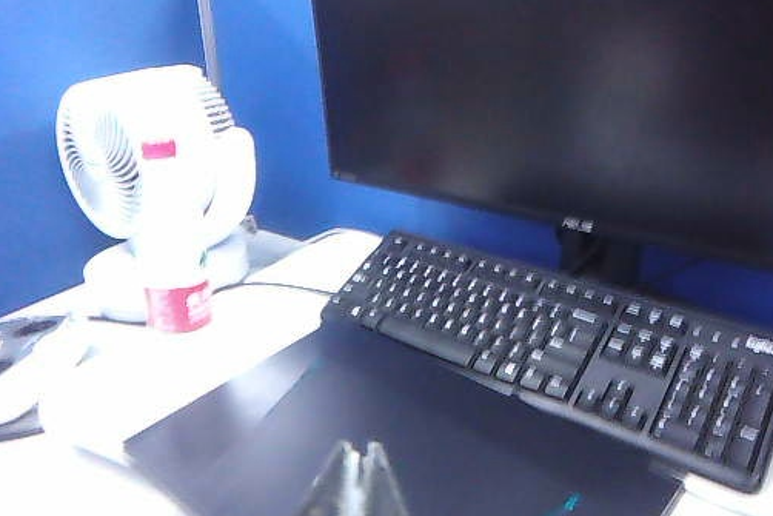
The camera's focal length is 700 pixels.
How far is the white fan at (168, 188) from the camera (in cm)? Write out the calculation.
True size ~ 21.4 cm
Edge pixels: (80, 207), (254, 170)
Apparent size = sqrt((254 - 80)**2 + (207 - 170)**2) = 178 px
Depth = focal length * true size / apparent size = 700 * 21.4 / 178 = 84.2 cm
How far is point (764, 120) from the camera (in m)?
0.53
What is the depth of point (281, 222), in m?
1.12
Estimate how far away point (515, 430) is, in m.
0.55
